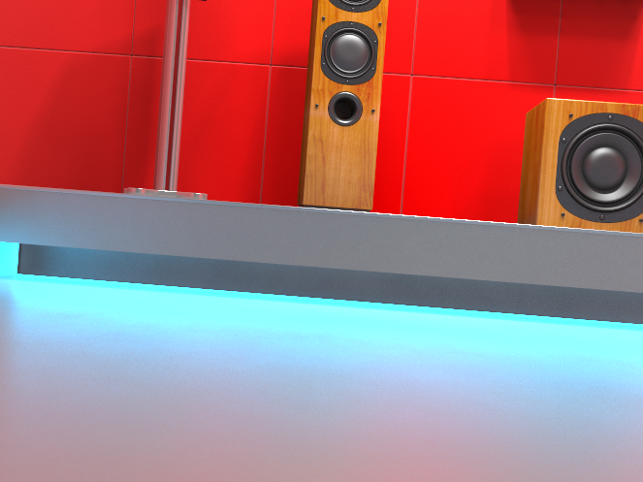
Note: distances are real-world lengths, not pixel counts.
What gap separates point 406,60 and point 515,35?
0.39 meters

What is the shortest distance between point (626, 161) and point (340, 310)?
0.92m

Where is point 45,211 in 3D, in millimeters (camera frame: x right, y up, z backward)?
(-732, 77, -2301)

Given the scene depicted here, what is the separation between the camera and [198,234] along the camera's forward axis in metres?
2.27

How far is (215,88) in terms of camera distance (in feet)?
10.0

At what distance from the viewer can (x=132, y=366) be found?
124 centimetres

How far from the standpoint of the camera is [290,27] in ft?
9.94

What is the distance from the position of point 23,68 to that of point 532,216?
73.9 inches

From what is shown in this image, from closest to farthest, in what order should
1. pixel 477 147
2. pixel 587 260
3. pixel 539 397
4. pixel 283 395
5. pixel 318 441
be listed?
pixel 318 441
pixel 283 395
pixel 539 397
pixel 587 260
pixel 477 147

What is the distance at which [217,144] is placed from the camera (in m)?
3.06

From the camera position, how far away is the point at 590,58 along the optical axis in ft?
9.70

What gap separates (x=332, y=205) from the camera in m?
2.48

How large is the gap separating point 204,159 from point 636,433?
224 centimetres

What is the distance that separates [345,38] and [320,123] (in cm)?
26

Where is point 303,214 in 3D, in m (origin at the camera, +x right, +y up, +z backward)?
(-0.05, 0.07, -2.25)

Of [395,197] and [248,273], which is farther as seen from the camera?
[395,197]

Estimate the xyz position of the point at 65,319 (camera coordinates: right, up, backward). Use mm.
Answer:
(-489, -150, -1660)

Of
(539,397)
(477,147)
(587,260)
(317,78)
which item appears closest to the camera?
(539,397)

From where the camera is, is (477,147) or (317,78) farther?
(477,147)

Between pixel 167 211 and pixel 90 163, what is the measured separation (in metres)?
0.94

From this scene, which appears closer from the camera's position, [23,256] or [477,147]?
[23,256]

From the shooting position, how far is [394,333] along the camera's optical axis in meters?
1.81

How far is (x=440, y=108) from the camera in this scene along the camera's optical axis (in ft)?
9.84
